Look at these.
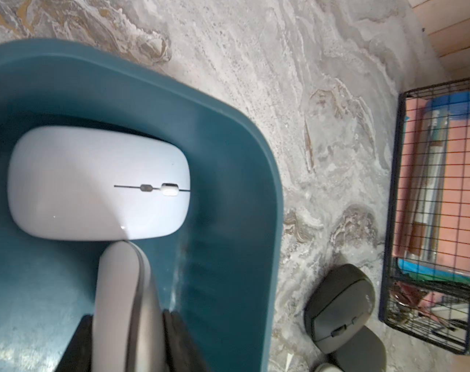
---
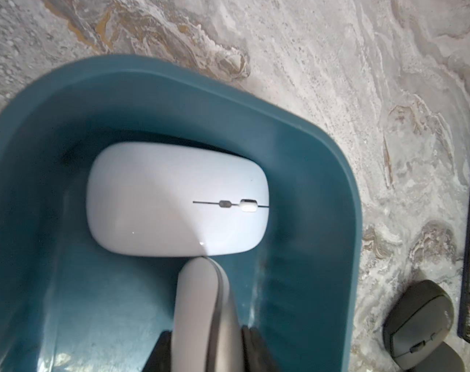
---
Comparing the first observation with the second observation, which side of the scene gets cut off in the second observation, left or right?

right

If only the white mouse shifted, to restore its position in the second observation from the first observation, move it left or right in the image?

right

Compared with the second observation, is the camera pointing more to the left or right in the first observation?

right

